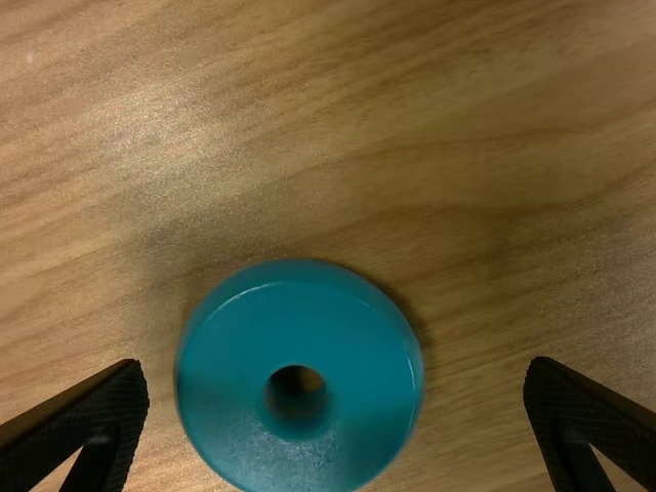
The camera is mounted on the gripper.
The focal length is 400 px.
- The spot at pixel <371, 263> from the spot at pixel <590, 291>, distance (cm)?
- Best guess: 6.1 centimetres.
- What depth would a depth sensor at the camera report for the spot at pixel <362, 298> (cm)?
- About 9.0 centimetres from the camera.
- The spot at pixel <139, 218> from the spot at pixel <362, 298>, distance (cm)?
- I'd say 6.2 centimetres.
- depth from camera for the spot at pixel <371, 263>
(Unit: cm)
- Roughly 10.7 centimetres from the viewpoint.
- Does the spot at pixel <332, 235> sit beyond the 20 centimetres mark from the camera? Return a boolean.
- False
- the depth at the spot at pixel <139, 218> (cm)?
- I'd say 10.5 centimetres.
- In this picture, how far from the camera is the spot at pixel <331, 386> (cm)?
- It's 9.2 centimetres away.
